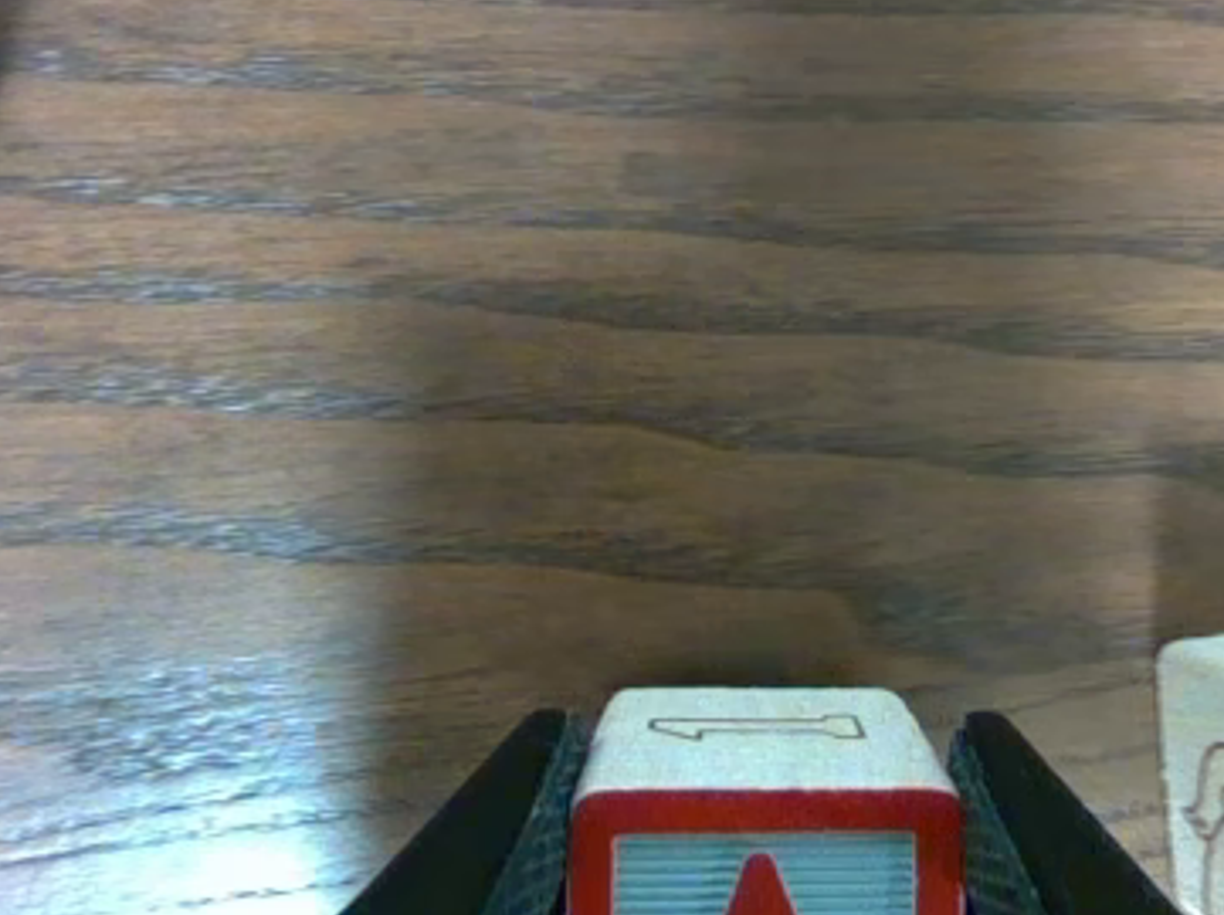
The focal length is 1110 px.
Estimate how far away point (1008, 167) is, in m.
0.12
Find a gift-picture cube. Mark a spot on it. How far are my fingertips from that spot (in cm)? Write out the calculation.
Where the fingertips would meet: pixel (748, 769), depth ≈ 9.5 cm
Gift-picture cube: pixel (767, 804), depth ≈ 7.6 cm
Forward = object depth − fingertip depth = 7.6 − 9.5 = -1.9 cm
Right of the fingertips ≈ 0.2 cm
Down from the fingertips ≈ -0.5 cm
Straight-line distance = √(forward² + right² + down²) = √((-1.9)² + 0.2² + (-0.5)²) = 2.0 cm
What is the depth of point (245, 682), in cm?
10.9
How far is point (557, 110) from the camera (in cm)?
11.7
